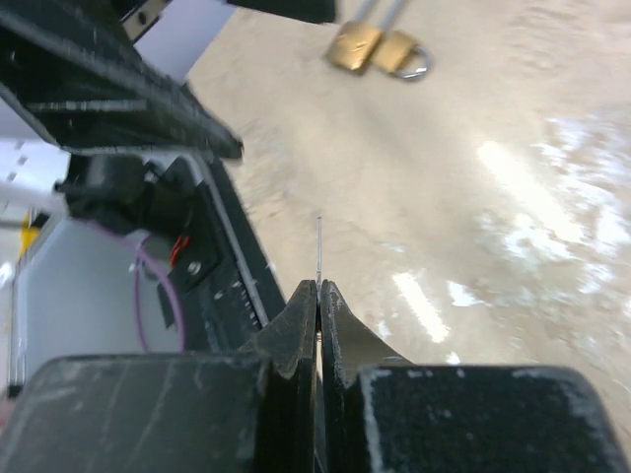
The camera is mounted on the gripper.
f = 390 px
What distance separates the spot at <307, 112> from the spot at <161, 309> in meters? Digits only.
0.301
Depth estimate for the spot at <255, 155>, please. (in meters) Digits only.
0.465
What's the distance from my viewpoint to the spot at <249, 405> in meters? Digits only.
0.033
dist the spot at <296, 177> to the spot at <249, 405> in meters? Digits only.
0.393
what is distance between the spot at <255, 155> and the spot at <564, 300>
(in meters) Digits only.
0.352
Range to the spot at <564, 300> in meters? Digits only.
0.245
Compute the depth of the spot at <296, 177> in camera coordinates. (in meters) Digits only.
0.416
